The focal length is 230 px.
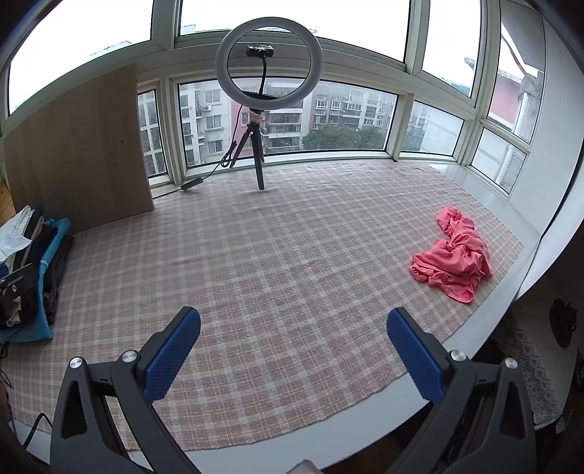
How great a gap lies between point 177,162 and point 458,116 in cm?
144.4

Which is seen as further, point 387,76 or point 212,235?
point 387,76

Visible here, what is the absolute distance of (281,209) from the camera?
0.56 m

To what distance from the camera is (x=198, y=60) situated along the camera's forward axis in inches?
15.66

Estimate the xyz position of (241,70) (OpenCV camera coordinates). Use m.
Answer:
(-0.142, -0.476, 0.477)

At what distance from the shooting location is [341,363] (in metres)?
0.29

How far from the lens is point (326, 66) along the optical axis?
531mm

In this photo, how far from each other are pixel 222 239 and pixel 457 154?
1.59 meters

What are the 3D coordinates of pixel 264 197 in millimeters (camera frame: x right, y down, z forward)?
(-75, -121, 598)

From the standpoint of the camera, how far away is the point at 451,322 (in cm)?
34.0

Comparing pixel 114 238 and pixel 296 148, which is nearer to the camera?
pixel 114 238

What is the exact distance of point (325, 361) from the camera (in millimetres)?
296

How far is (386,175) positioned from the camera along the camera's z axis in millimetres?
789

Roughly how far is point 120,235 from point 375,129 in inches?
40.20

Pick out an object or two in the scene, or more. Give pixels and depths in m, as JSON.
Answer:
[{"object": "crumpled pink garment", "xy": [454, 261], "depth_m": 0.404}]

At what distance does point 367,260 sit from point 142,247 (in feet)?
1.65

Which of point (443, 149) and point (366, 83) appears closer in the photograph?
point (366, 83)

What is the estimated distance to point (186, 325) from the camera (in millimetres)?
92
